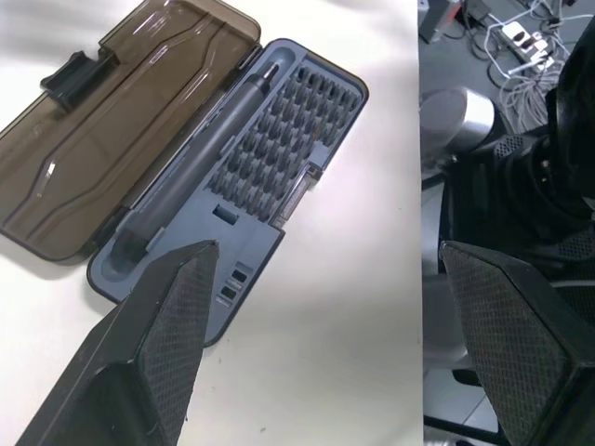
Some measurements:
> Of the spot at pixel [186, 406] and the spot at pixel [8, 132], is the latter farther from the camera? Yes or no?
Yes.
> Which is more close to camera, the spot at pixel [23, 297] or the spot at pixel [178, 48]?
The spot at pixel [23, 297].
> From this vantage point, how far off is the spot at pixel [240, 176]?
22.6cm.
> How much distance separates the camera from the spot at pixel [263, 282]?
21.2cm.
> Find the depth of the spot at pixel [415, 271].
23.2cm.
> Give me the direct distance from the spot at pixel [186, 406] to the spot at pixel [178, 48].
24.5cm.
